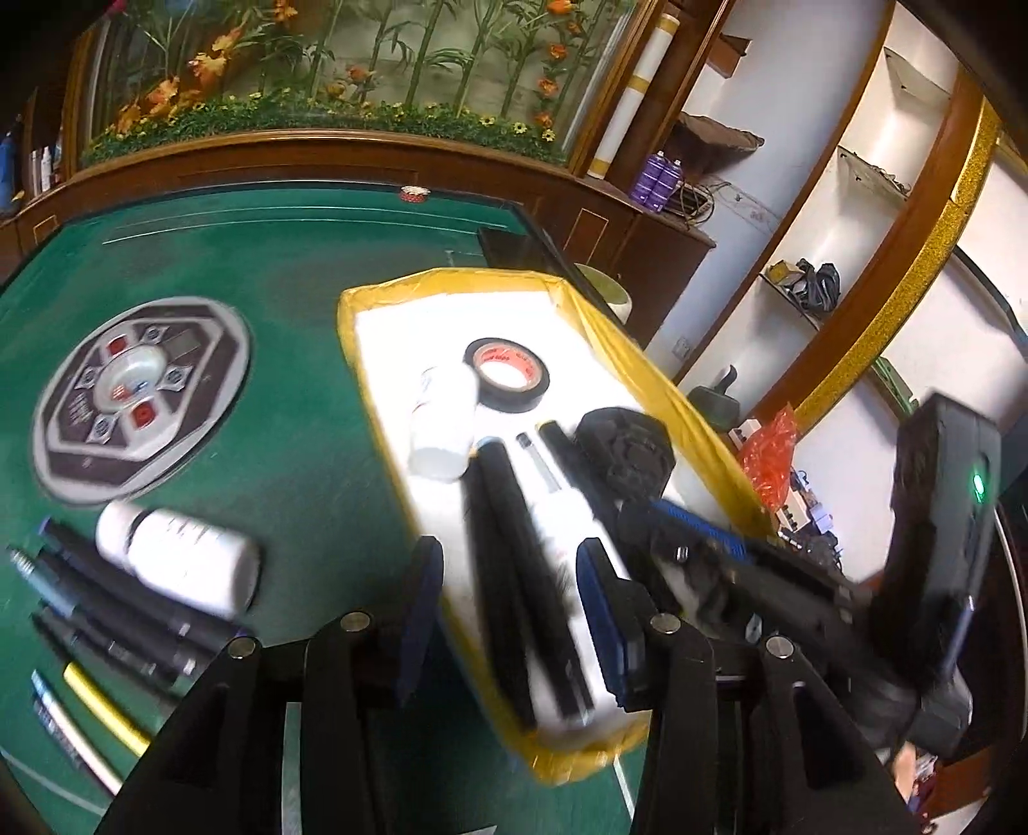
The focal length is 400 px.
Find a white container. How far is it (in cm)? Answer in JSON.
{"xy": [448, 398], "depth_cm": 19.9}
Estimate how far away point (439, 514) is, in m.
0.195
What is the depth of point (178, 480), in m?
0.155
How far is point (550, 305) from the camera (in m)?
0.319
